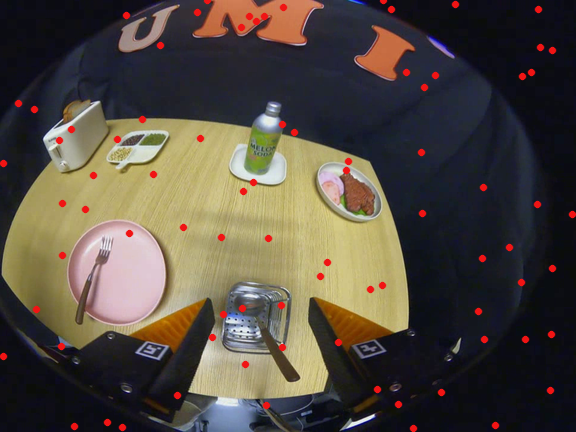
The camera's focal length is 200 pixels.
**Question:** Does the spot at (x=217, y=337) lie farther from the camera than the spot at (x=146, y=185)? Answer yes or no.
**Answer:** No.

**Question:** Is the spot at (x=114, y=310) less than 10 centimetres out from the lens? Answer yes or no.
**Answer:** No.

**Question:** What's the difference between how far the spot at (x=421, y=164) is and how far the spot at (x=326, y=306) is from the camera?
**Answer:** 51.3 centimetres.

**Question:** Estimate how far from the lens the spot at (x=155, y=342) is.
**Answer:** 6.2 centimetres.

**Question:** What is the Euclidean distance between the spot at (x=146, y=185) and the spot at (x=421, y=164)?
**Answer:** 91.0 centimetres.

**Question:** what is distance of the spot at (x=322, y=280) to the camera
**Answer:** 33.8 centimetres.

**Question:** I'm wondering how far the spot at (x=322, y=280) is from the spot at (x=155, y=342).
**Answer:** 31.1 centimetres.

